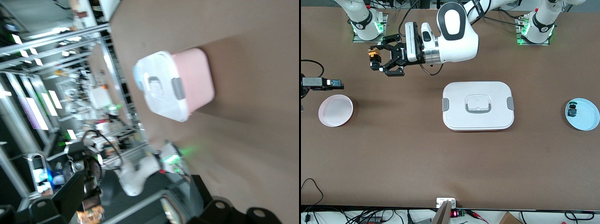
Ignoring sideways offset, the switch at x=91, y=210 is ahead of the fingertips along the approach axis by 17.2 centimeters.
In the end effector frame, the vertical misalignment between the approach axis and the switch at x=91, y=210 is 15.3 centimeters down.
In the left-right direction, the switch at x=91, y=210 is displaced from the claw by 10.4 centimeters to the left.
